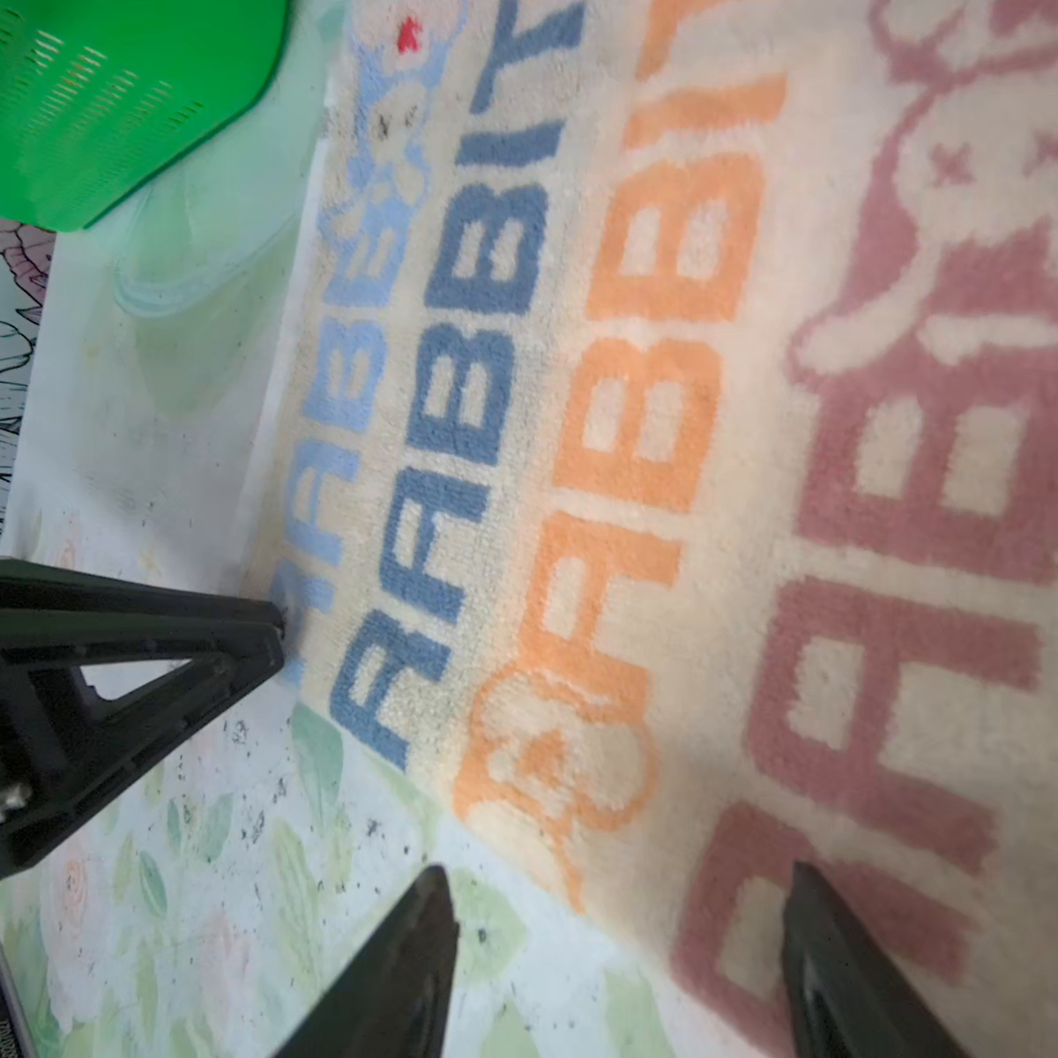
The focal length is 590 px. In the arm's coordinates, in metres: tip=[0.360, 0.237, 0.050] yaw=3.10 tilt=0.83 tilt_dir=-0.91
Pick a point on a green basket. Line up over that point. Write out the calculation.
Green basket: pixel (31, 104)
Going straight down, the gripper lands at: (700, 845)
Gap right in the picture ~ -0.295 m
Gap up in the picture ~ 0.266 m
Picture right, in the arm's axes = (cos(yaw), sin(yaw)) = (cos(3.10), sin(3.10)) = (-0.999, 0.042)
Picture up, in the arm's axes = (-sin(yaw), cos(yaw)) = (-0.042, -0.999)
Move = gap right * picture right + gap up * picture up = -0.295 * (-0.999, 0.042) + 0.266 * (-0.042, -0.999) = (0.284, -0.278) m
Target = tip + move = (0.360, 0.237) + (0.284, -0.278) = (0.644, -0.041) m
Length of the move = sqrt(0.284**2 + (-0.278)**2) = 0.397 m
Lined up before the move (within 0.02 m)? 0.397 >= 0.02, so no
